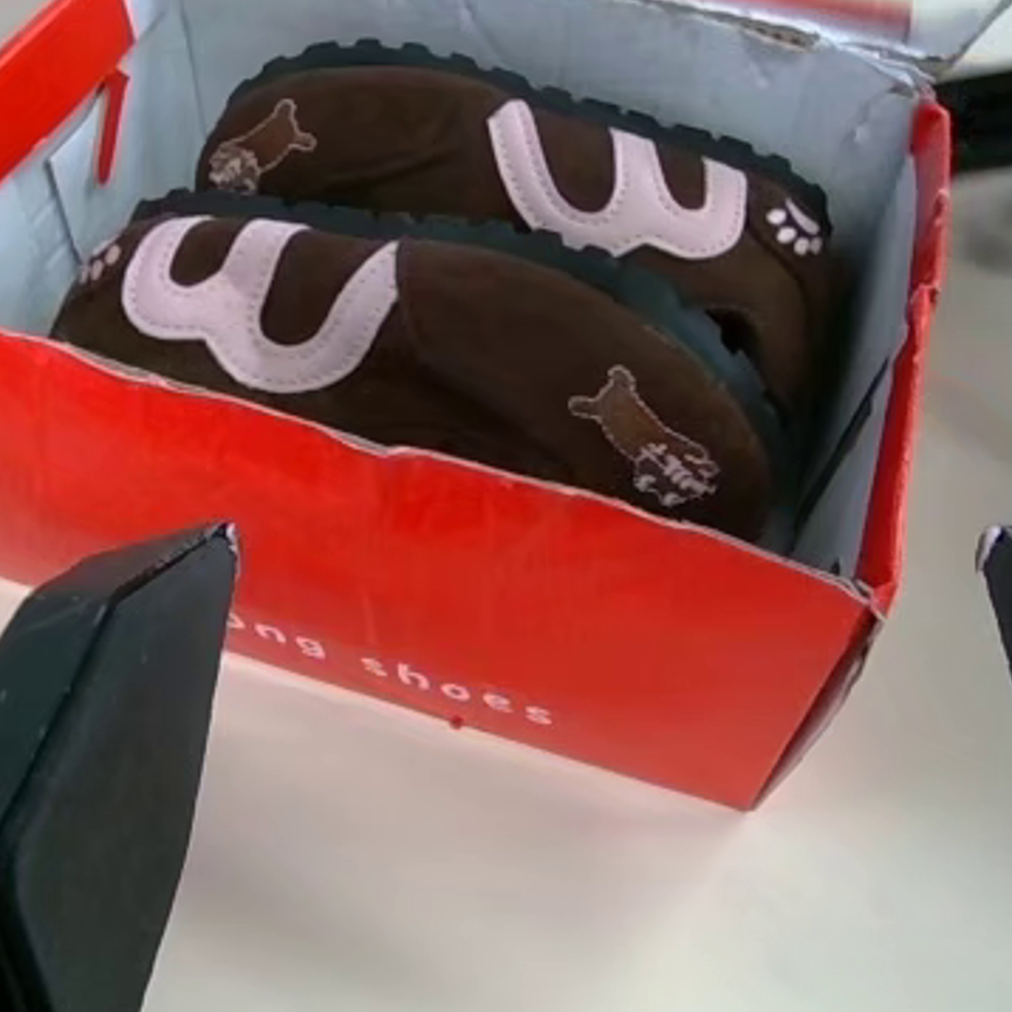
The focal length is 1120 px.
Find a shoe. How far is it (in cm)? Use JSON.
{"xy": [357, 125], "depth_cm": 25.5}
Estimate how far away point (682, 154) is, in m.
0.257
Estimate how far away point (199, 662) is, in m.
0.094
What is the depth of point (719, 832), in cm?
22.4
